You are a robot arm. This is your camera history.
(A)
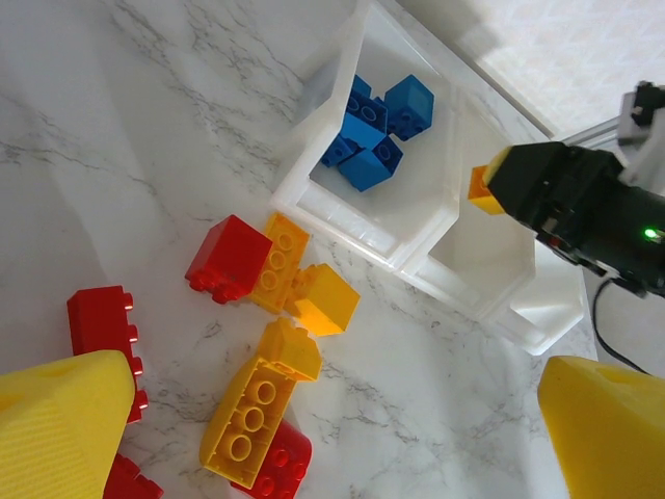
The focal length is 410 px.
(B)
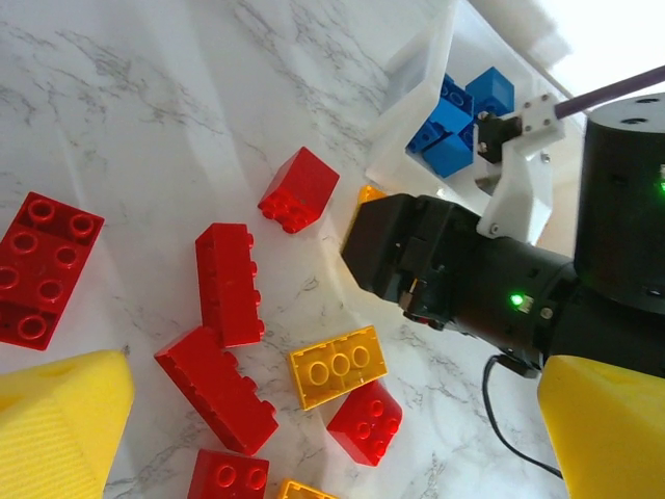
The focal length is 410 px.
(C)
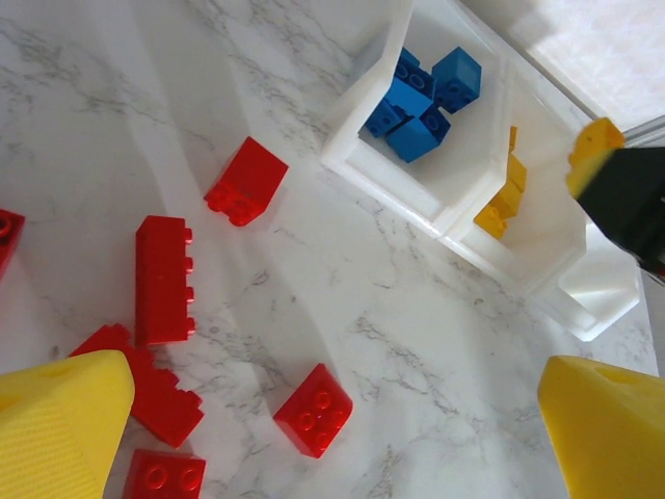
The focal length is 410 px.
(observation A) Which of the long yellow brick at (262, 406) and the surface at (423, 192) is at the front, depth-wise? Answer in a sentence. Out of the long yellow brick at (262, 406) and the surface at (423, 192), closest to the camera is the long yellow brick at (262, 406).
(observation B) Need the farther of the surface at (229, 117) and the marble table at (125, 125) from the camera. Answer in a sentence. Between the surface at (229, 117) and the marble table at (125, 125), the more distant from the lens is the surface at (229, 117).
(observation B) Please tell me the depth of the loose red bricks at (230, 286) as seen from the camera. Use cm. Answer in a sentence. The distance from the camera to the loose red bricks at (230, 286) is 20.5 cm.
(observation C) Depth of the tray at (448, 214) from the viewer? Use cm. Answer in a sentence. The distance from the camera to the tray at (448, 214) is 31.8 cm.
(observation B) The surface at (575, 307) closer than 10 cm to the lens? No.
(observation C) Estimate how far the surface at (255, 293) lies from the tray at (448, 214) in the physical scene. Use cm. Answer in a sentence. In the real scene, the tray at (448, 214) and the surface at (255, 293) are separated by 16.2 cm, point to point.
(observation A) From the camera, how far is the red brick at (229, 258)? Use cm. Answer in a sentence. The red brick at (229, 258) sits 23.4 cm from the camera.
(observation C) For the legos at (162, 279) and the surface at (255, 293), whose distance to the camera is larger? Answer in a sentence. Ranking the legos at (162, 279) and the surface at (255, 293) by depth, the farther comes out as the surface at (255, 293).
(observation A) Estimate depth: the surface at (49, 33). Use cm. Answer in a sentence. The surface at (49, 33) has a depth from the camera of 23.0 cm.
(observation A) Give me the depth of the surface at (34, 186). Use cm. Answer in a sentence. The range from the camera to the surface at (34, 186) is 20.8 cm.
